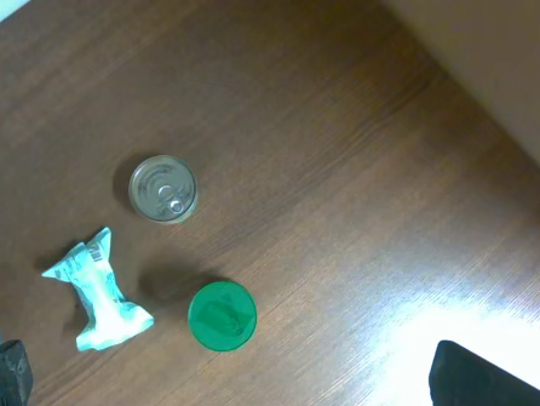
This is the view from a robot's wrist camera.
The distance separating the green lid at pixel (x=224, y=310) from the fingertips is 11.1in.
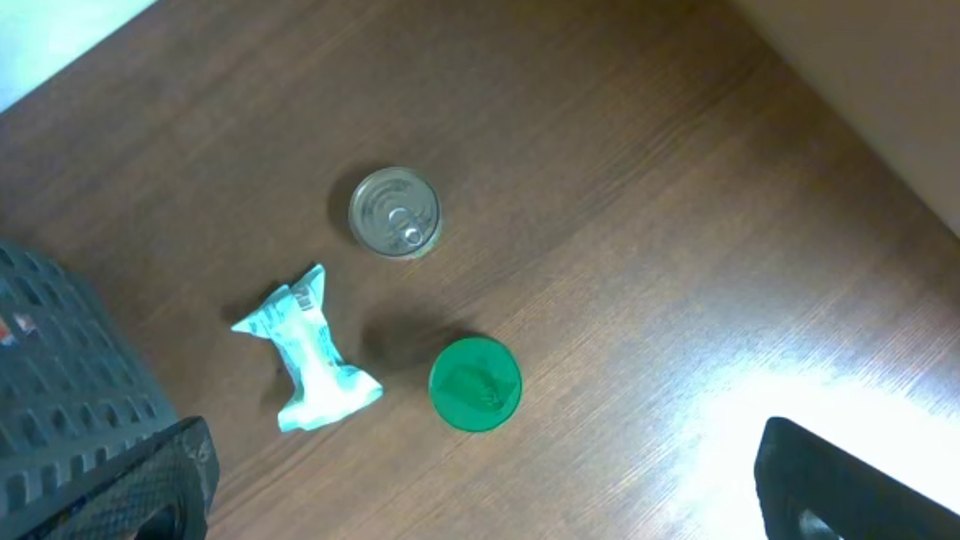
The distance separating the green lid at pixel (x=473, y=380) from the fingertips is 11.1in.
